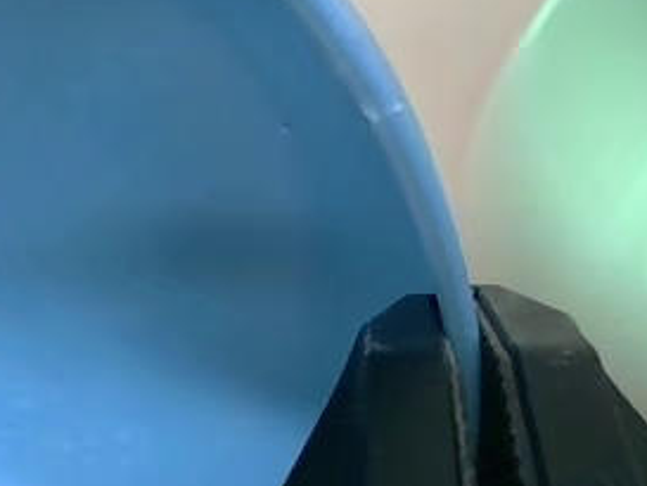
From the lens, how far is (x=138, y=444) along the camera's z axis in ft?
0.483

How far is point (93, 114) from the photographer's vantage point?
0.435 ft

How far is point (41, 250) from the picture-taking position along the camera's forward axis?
14.7cm

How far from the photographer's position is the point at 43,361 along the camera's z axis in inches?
6.07

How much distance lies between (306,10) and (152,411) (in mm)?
88

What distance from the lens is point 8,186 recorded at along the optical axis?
0.473ft

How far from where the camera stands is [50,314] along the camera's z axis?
151 millimetres

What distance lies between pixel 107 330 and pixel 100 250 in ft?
0.045

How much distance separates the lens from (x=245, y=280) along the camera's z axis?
0.432 feet

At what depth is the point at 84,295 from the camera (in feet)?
0.486

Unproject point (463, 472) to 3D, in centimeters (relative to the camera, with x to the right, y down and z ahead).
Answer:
(1.0, 1.7, 6.8)

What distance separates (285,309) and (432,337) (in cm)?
5.0

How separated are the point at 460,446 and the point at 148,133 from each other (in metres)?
0.075

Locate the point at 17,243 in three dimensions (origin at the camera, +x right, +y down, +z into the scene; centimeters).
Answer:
(-4.8, 0.0, 14.8)

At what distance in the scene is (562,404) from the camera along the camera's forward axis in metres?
0.072

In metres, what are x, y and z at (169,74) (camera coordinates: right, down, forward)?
(-0.020, -0.022, 0.122)
